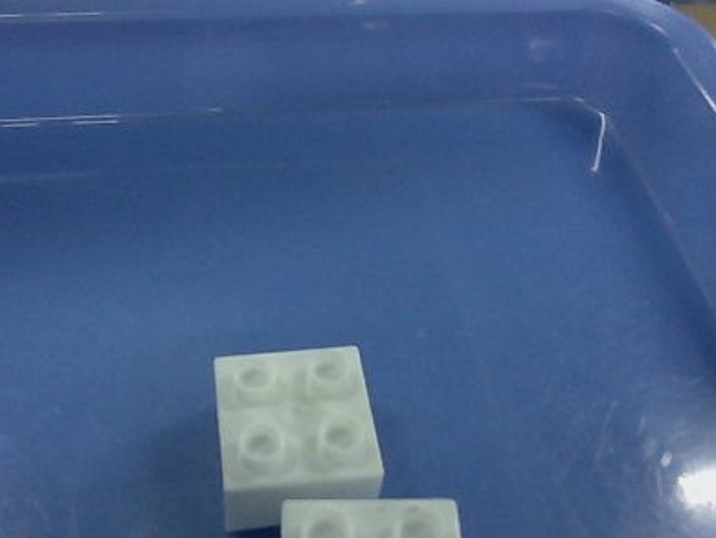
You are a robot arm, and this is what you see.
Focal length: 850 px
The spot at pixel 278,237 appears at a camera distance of 23.4cm.
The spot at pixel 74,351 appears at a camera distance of 20.3cm.
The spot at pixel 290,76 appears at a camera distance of 26.2cm.
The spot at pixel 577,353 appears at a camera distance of 21.8cm.
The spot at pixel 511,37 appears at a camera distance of 26.9cm.
